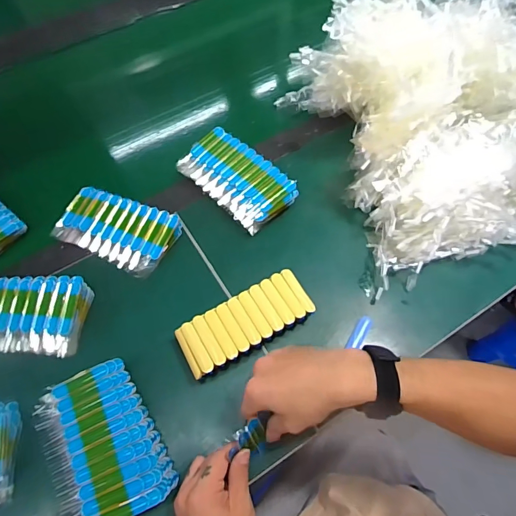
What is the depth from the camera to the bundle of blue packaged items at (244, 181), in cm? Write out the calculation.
Opposite edges: (196, 142), (279, 214)
Physical size across the line of sight ≈ 15.9 cm
Size in pixels = √((279 − 196)² + (214 − 142)²) = 110 px
Focal length ≈ 400 px
Depth = focal length × physical size / size in pixels = 400 × 15.9 / 110 = 57.8 cm
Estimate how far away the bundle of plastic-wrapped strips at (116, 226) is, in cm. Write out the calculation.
Opposite edges: (69, 202), (167, 249)
Physical size across the line of sight ≈ 14.7 cm
Size in pixels = √((167 − 69)² + (249 − 202)²) = 109 px
Depth = focal length × physical size / size in pixels = 400 × 14.7 / 109 = 53.9 cm
